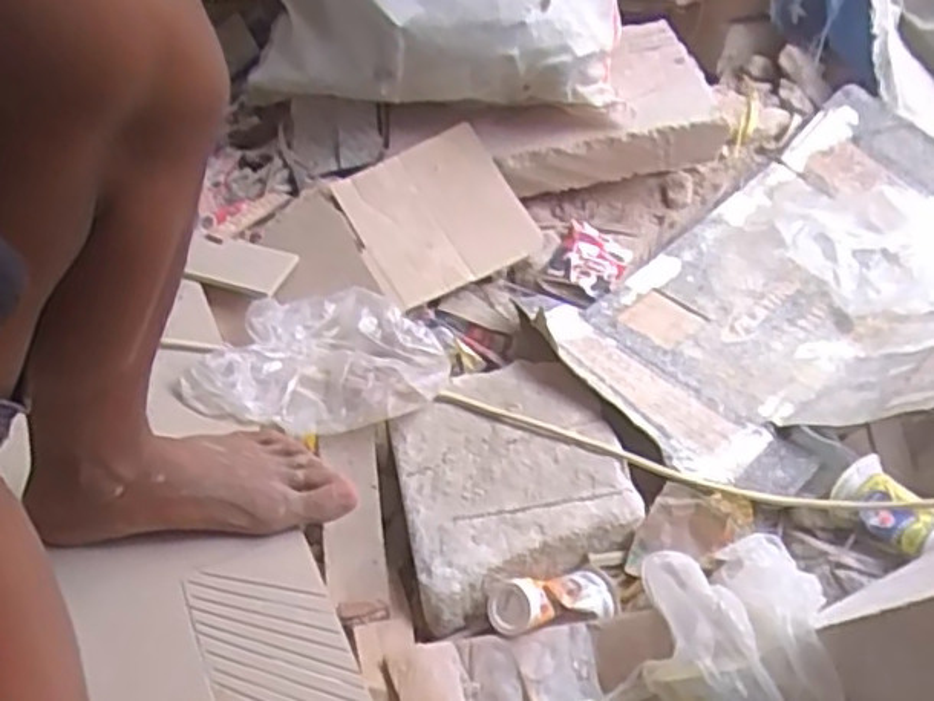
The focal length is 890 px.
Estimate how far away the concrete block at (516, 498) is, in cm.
81.2
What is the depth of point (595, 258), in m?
1.045
